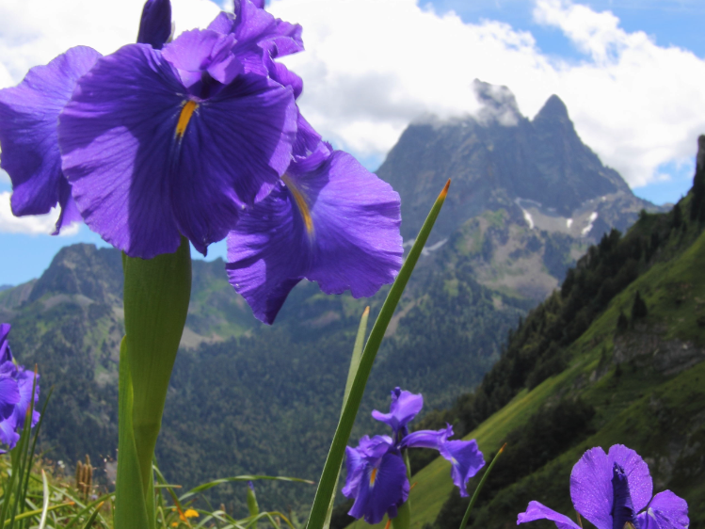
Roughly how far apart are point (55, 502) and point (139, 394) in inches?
155

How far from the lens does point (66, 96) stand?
1.36 m

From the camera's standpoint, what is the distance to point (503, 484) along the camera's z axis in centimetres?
5742

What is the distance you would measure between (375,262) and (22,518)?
2320mm

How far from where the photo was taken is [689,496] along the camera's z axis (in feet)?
131

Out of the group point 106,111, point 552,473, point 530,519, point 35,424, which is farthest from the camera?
point 552,473

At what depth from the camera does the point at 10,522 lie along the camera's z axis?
219 centimetres

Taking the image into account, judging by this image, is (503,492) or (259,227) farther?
(503,492)

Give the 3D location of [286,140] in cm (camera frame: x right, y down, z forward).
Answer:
(-12, -23, 109)

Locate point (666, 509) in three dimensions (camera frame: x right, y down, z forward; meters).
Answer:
(0.72, 0.56, 1.34)

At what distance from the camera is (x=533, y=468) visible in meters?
56.9

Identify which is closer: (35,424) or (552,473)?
(35,424)

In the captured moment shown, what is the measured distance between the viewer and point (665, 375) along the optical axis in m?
60.2

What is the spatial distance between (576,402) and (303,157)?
64029 millimetres

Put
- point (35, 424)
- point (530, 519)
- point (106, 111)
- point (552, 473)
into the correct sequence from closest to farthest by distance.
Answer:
point (106, 111), point (530, 519), point (35, 424), point (552, 473)

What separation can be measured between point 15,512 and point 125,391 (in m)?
1.38

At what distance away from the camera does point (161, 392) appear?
1250 millimetres

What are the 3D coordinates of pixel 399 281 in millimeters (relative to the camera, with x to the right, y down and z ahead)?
(98, 36, 1217)

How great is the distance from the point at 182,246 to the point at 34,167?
508 millimetres

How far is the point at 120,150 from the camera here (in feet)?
3.41

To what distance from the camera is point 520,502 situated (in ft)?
168

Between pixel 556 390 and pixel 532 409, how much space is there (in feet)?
13.4
